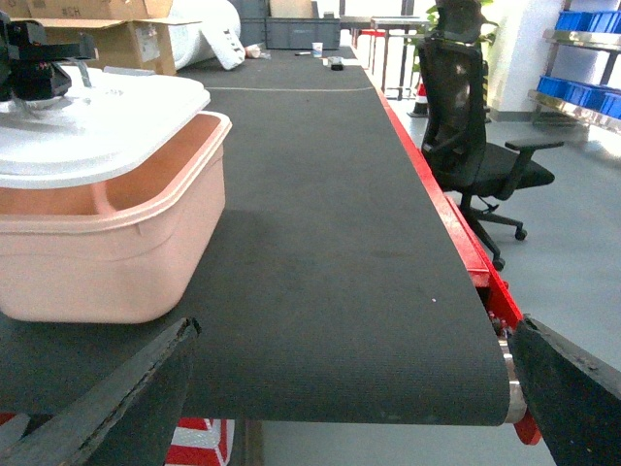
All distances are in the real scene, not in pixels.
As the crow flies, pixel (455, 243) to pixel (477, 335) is 0.18 m.
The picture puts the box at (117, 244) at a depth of 0.32 m.
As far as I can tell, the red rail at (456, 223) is 0.60 m from the camera.
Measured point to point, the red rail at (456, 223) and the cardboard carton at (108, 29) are 1.12 m apart.
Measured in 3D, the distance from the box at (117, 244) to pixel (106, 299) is 0.07 m.
